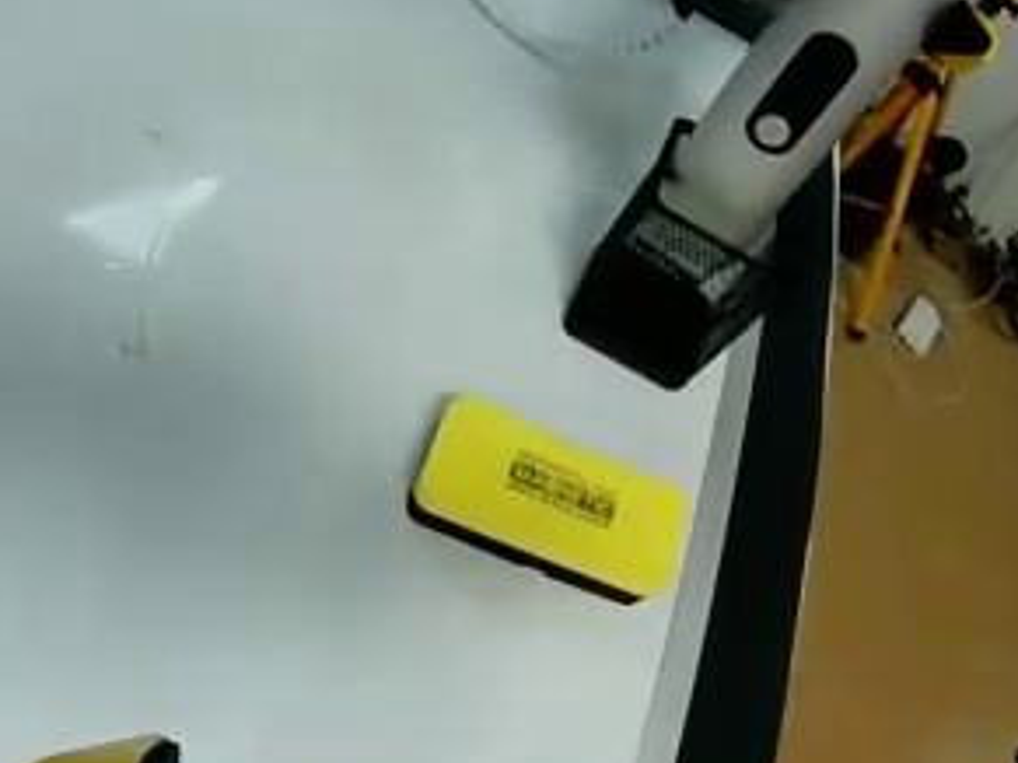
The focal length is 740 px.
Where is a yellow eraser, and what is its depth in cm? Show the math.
Position in the image: (505, 488)
Endpoints: (427, 451), (678, 558)
Span in pixels = √((678 − 427)² + (558 − 451)²) = 273 px
Physical span ≈ 11.1 cm
Depth = focal length × physical span / span in pixels = 740 × 11.1 / 273 = 30.1 cm
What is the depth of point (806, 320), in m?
0.46
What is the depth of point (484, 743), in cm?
26.0
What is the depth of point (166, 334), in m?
0.27
